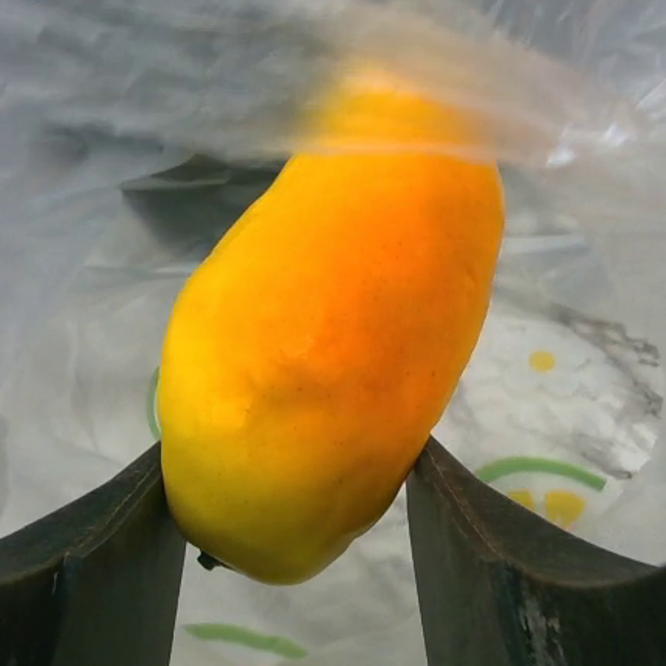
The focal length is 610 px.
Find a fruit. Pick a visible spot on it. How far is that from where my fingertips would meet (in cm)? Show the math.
Where the fingertips would meet: pixel (301, 448), depth ≈ 14.9 cm
Fruit: pixel (330, 318), depth ≈ 10.5 cm
Ahead = object depth - fingertip depth = 10.5 - 14.9 = -4.4 cm
Right of the fingertips ≈ 0.7 cm
Down from the fingertips ≈ -2.8 cm
Distance = sqrt(ahead^2 + right^2 + down^2) = sqrt((-4.4)^2 + 0.7^2 + (-2.8)^2) = 5.3 cm
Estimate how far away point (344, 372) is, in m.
0.10
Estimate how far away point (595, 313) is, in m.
0.30
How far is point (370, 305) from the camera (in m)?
0.11
